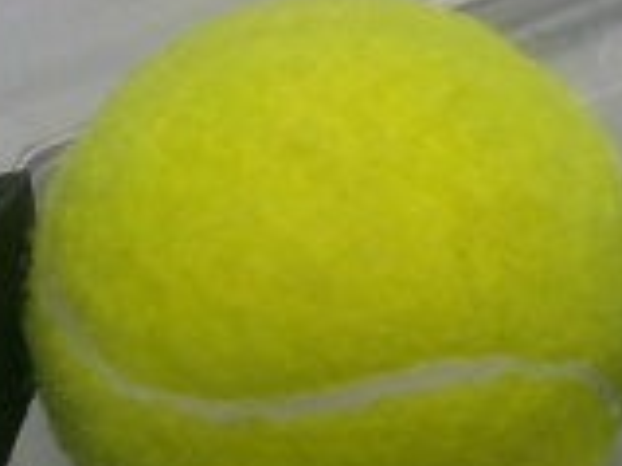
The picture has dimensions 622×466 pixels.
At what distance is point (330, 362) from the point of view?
76 mm

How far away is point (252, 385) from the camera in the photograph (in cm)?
7.7

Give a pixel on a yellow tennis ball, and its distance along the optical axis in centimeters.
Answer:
[342, 295], 7.6 centimeters

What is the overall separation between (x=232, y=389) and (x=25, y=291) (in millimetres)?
32

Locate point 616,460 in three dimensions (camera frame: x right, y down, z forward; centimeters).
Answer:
(4.4, 3.3, 12.3)

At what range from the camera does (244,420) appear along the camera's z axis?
0.255ft

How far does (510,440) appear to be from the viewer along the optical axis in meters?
0.079

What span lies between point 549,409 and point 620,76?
0.076m

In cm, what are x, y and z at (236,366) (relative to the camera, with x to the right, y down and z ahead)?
(-0.7, 1.2, 7.8)

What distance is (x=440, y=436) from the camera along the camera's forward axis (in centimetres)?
7.7

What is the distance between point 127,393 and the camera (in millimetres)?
82

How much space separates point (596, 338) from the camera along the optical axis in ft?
0.275

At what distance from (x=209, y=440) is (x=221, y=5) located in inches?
3.71

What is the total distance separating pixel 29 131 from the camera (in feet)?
0.491
